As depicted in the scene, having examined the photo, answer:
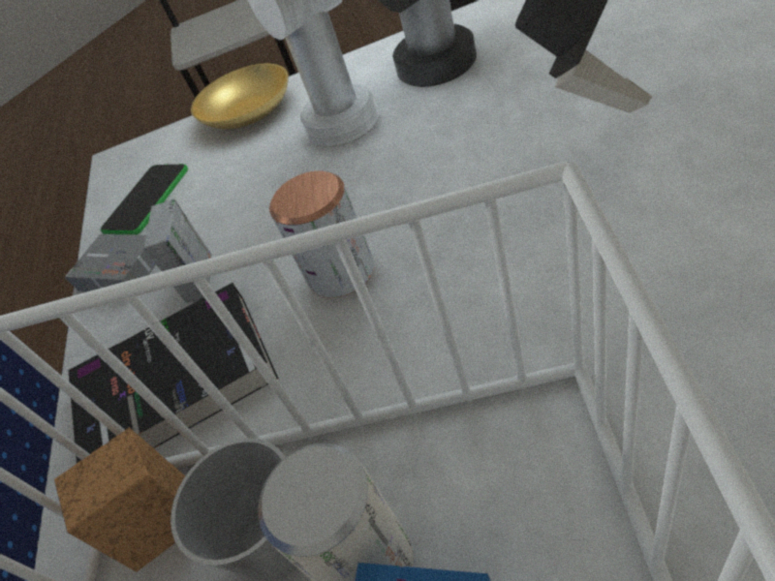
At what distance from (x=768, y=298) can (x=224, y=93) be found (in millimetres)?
804

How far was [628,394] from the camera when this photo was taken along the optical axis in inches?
12.58

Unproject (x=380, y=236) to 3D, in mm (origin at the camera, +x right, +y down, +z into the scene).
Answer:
(-8, -59, 657)

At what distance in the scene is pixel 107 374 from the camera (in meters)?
0.586

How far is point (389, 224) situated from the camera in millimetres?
346

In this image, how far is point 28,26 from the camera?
3804mm

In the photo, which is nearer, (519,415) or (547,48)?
(547,48)

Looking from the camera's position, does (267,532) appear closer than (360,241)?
Yes

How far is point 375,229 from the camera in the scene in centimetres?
34.7

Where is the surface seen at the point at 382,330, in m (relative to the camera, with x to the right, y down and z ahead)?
(-0.004, 0.028, 0.418)

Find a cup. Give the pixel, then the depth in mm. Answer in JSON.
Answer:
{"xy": [229, 510], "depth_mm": 453}

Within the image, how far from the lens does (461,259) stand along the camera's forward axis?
0.603 metres

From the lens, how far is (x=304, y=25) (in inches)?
27.55

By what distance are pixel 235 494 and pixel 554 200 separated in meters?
0.415

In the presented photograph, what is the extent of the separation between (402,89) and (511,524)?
0.628 m

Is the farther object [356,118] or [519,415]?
[356,118]

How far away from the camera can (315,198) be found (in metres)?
0.547

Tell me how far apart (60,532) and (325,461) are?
0.310 metres
